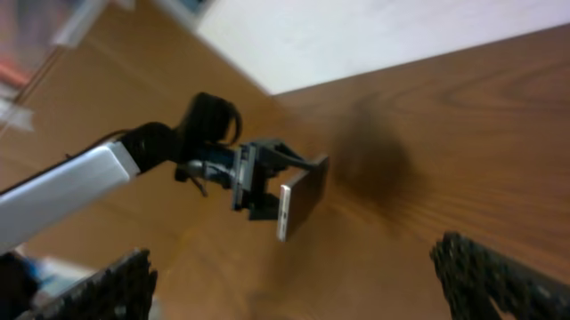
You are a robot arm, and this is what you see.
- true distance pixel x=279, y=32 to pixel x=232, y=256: 560 mm
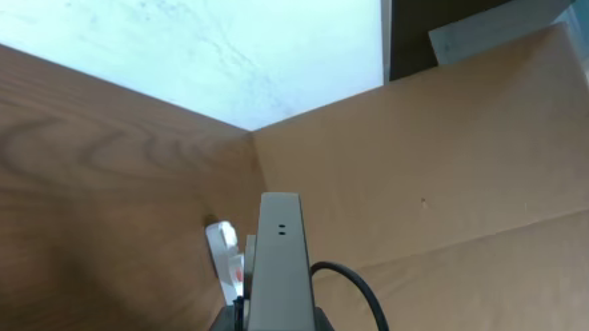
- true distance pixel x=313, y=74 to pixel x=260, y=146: 405 mm
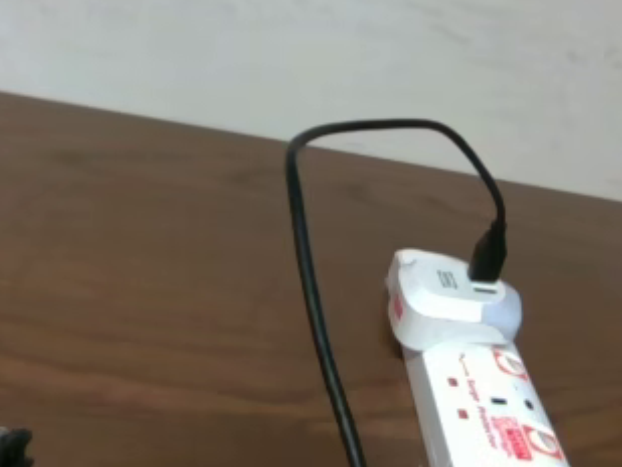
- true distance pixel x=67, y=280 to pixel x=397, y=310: 195 mm
